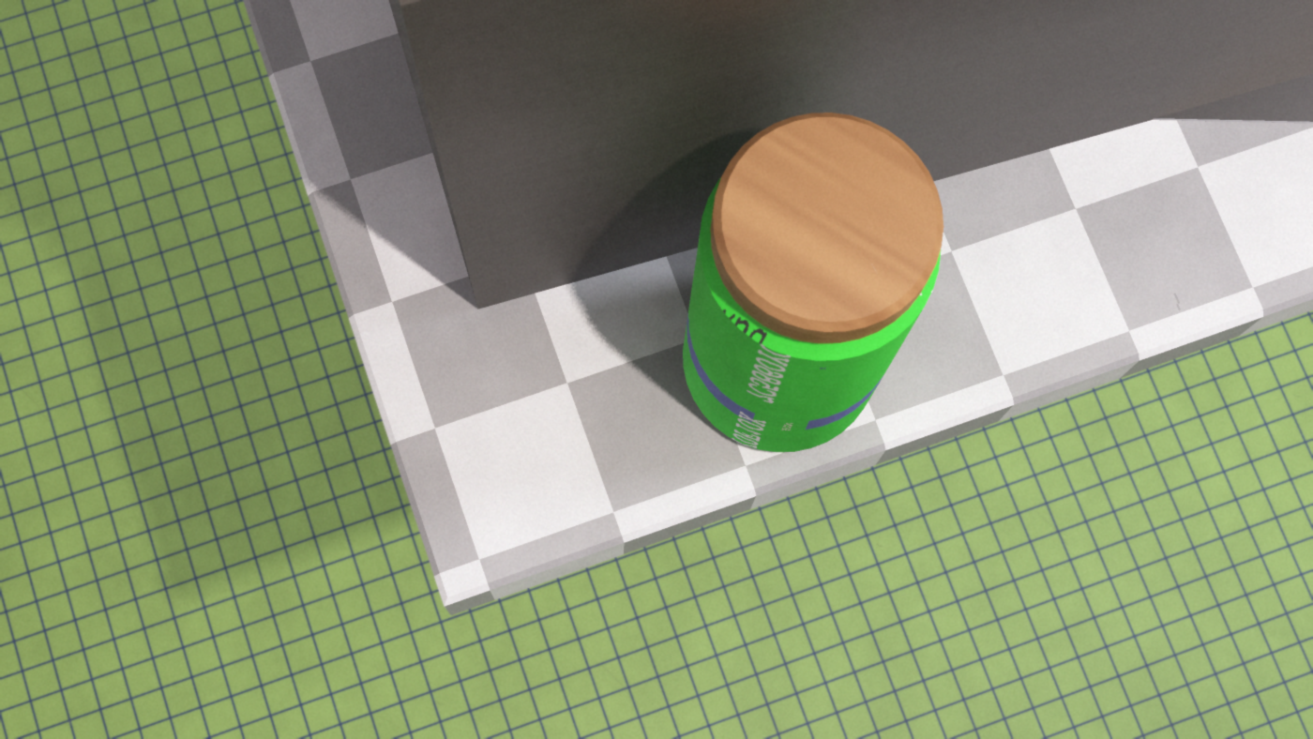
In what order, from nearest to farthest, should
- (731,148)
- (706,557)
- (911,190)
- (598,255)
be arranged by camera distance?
(911,190)
(731,148)
(598,255)
(706,557)

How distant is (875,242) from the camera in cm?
44.4

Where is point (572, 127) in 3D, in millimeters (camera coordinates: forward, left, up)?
(459, 21, 61)

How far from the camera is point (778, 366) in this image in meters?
0.470

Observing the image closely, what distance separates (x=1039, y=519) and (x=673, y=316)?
3.293 feet

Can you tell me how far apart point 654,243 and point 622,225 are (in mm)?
28

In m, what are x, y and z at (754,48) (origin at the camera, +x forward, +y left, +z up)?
(0.445, -0.024, 0.078)

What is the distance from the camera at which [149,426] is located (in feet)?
5.011

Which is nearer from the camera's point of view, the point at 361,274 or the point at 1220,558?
the point at 361,274

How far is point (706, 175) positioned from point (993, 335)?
0.120 metres

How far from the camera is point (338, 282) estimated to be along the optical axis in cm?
58.5

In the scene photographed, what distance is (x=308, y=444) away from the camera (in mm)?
1527

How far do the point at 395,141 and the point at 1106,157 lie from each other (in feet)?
0.766

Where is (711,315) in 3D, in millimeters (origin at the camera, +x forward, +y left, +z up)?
(476, -14, 14)

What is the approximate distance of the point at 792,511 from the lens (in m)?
1.522

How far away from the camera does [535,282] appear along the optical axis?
0.573m

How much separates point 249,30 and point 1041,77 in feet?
3.959

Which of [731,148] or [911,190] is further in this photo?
[731,148]

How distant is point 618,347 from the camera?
22.85 inches

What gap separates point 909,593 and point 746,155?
1.101 metres

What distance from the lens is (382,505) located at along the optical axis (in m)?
1.515

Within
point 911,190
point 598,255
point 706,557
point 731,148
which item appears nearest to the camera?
point 911,190
